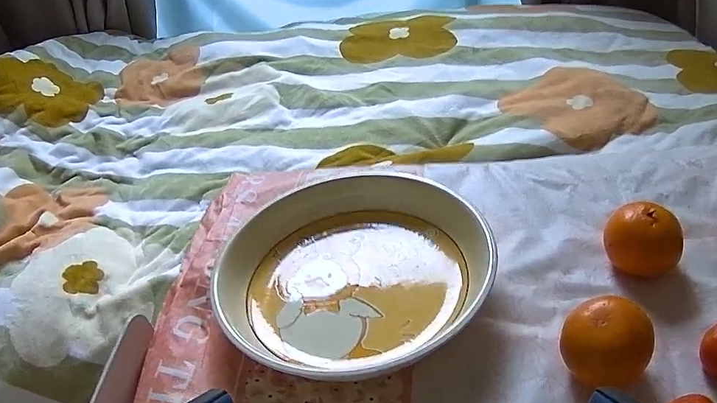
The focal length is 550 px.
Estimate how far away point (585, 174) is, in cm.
47.3
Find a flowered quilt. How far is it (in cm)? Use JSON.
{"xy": [63, 170], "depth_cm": 92.2}
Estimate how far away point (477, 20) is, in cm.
117.9
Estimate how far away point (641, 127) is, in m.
0.876
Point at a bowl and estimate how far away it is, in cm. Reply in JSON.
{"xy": [350, 277], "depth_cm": 39.8}
